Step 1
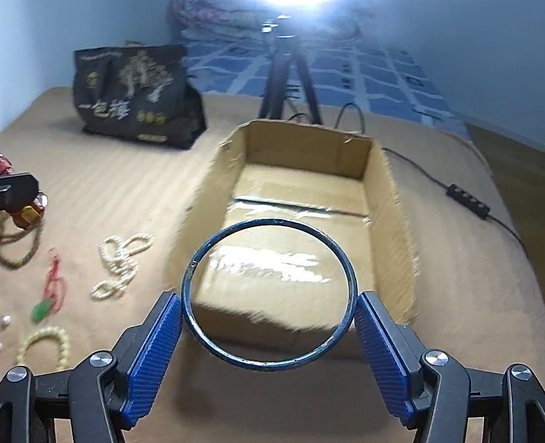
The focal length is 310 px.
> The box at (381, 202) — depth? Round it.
Around 31 cm.
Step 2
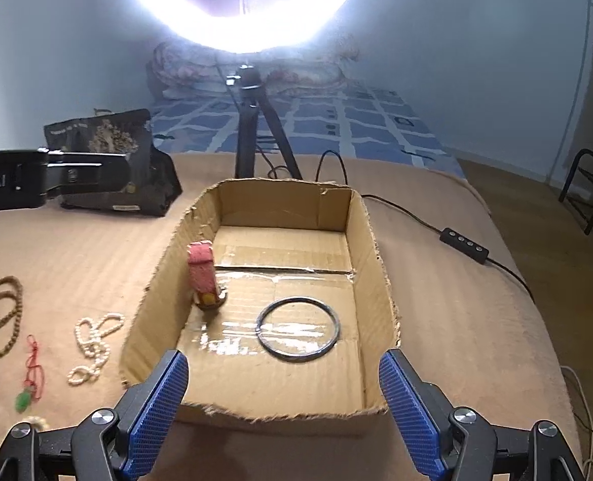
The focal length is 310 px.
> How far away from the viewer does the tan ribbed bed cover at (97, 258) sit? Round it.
Around 33 cm.
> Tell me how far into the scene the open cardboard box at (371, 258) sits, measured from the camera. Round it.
Around 26 cm.
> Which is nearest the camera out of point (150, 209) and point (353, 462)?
Point (353, 462).
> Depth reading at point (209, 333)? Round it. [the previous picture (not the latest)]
Around 22 cm.
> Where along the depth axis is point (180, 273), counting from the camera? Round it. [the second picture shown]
Around 26 cm.
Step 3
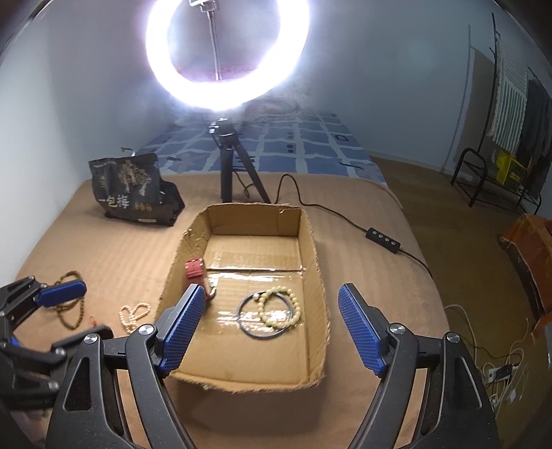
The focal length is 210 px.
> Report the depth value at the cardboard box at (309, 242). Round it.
Around 29 cm.
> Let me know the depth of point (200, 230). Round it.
Around 33 cm.
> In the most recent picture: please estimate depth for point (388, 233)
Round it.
Around 38 cm.
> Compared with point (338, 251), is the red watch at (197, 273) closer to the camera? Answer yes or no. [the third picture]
Yes.
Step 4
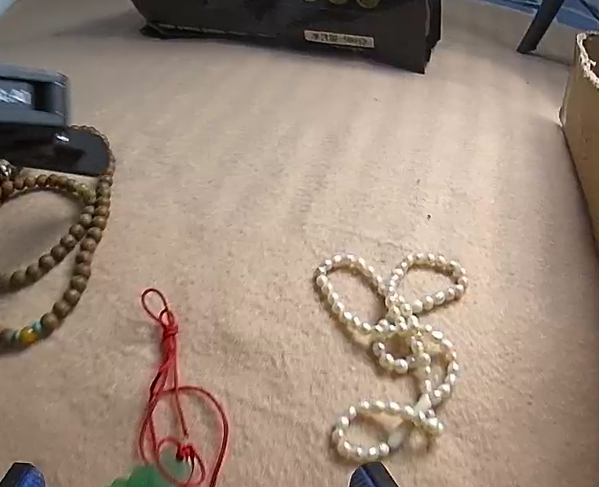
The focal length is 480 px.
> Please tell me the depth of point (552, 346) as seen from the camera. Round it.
Around 15 cm.
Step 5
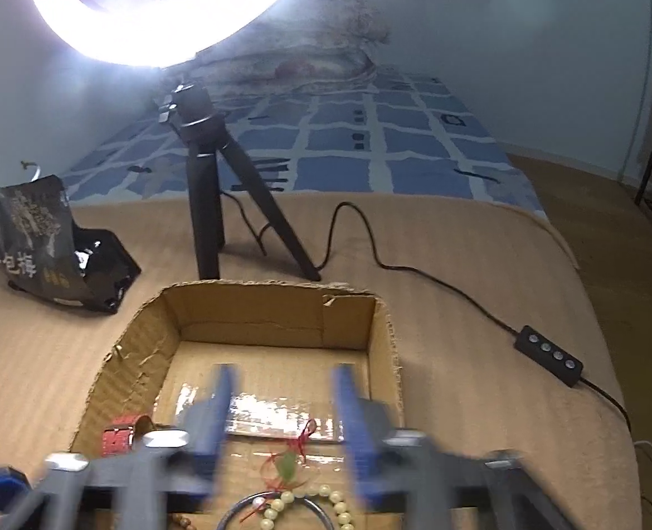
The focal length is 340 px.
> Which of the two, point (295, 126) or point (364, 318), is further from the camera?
Point (295, 126).
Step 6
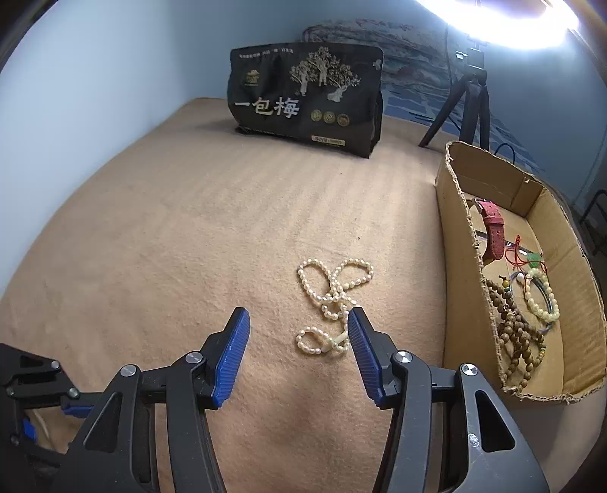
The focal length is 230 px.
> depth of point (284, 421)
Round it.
Around 11 cm.
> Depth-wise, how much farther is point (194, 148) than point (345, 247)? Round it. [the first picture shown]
Around 13 cm.
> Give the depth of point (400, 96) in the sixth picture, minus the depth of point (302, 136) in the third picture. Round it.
-23 cm.
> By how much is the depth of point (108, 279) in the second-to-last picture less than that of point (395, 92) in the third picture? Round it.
84 cm.
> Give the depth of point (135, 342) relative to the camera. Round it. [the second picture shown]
Around 18 cm.
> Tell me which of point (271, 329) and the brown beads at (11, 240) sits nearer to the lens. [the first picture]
Point (271, 329).
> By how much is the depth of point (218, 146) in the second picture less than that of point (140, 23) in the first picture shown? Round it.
22 cm.
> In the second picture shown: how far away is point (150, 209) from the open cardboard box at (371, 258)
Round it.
Around 30 cm.
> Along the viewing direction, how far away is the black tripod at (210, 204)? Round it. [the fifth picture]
Around 23 cm.
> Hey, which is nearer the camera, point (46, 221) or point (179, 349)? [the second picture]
Point (179, 349).
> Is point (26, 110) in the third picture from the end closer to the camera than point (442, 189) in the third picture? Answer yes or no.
Yes.
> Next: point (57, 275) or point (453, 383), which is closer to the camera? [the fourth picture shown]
Point (453, 383).
